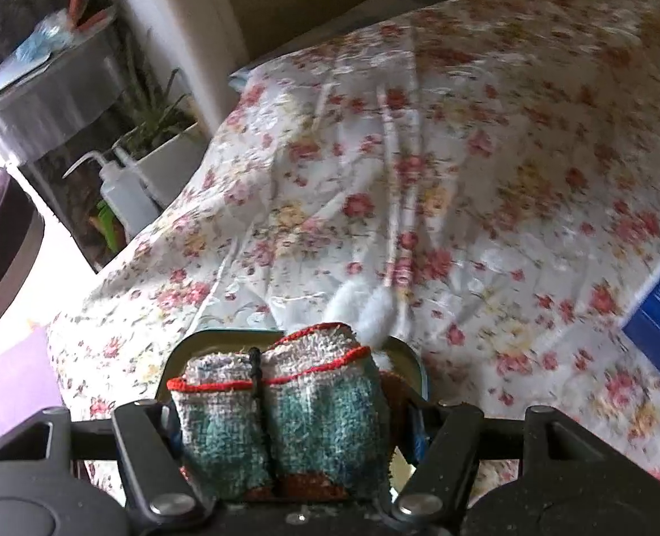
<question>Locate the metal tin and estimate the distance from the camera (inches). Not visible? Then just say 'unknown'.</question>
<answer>(408, 360), 11.2 inches</answer>
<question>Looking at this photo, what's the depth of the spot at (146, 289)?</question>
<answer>about 16.1 inches</answer>
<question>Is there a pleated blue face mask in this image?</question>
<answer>no</answer>
